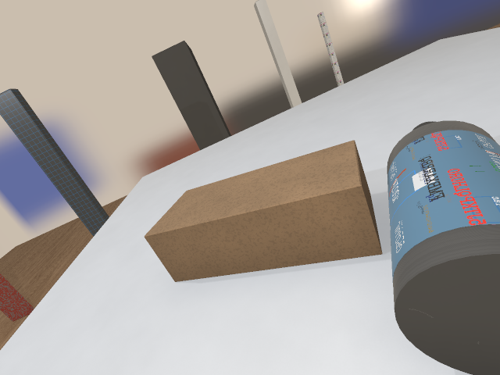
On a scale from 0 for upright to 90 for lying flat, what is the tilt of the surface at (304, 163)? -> about 90 deg
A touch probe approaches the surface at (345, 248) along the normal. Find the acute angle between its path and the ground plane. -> about 0 deg
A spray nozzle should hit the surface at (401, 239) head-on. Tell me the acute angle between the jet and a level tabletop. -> about 39 deg
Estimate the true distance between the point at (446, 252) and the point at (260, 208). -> about 5 inches
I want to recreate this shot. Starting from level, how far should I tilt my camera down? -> about 21 deg
